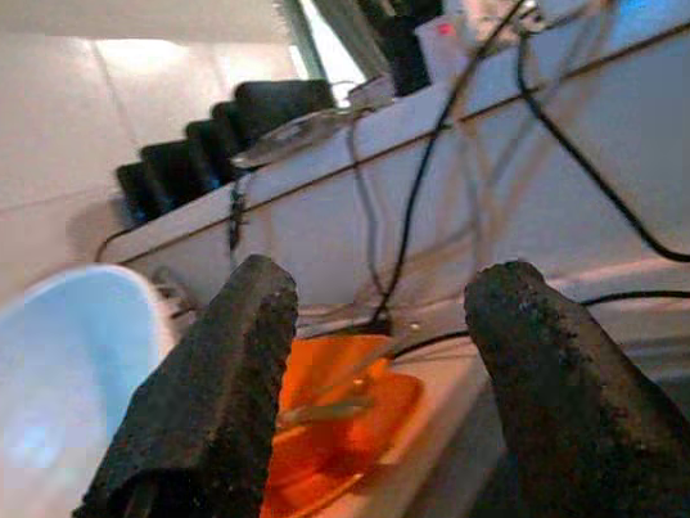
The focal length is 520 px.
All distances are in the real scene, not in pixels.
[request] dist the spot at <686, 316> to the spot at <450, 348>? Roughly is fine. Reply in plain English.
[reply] About 0.20 meters.
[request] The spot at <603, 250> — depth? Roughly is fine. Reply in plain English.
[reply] About 0.42 meters.
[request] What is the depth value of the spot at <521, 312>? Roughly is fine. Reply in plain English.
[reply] Roughly 0.08 meters.
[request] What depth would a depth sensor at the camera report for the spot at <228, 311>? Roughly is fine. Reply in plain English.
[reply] It's roughly 0.08 meters from the lens.
